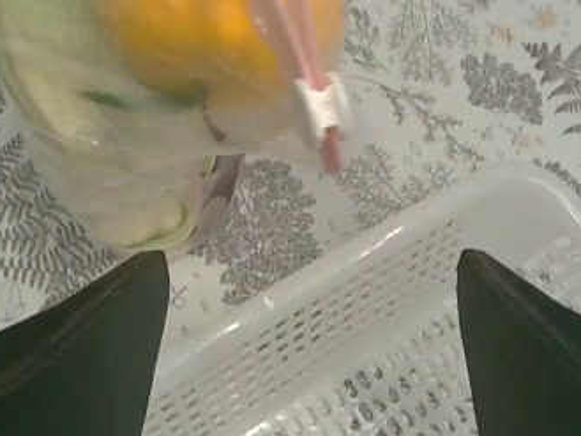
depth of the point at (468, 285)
~13.8 cm.
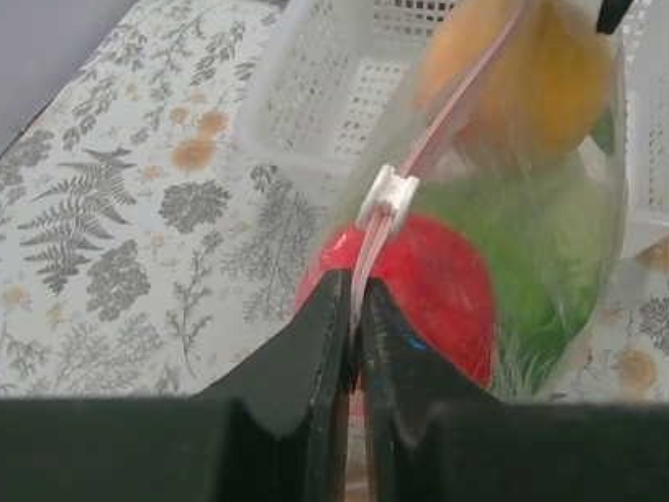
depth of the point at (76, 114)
~64.8 cm.
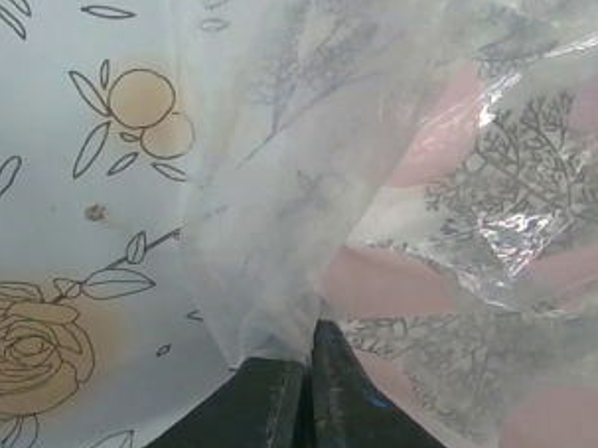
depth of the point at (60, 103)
~11.8 cm.
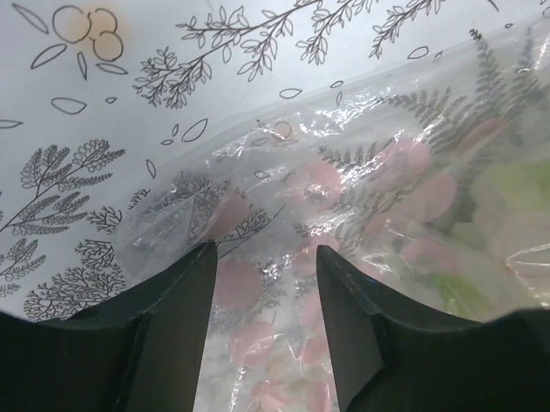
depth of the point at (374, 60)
~12.5 cm.
